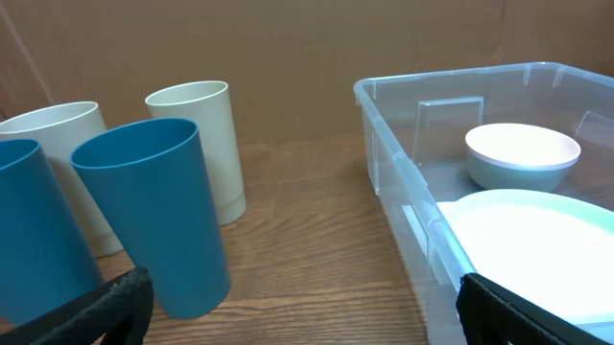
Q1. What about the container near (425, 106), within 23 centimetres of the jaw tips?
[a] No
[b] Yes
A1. [a] No

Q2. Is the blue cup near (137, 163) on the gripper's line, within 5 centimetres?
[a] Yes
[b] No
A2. [b] No

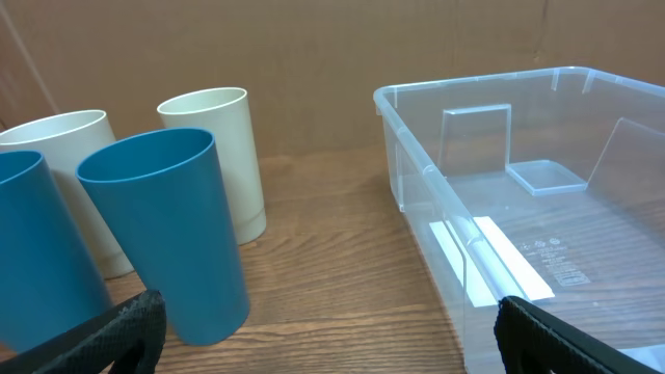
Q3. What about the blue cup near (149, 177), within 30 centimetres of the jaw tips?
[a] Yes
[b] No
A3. [a] Yes

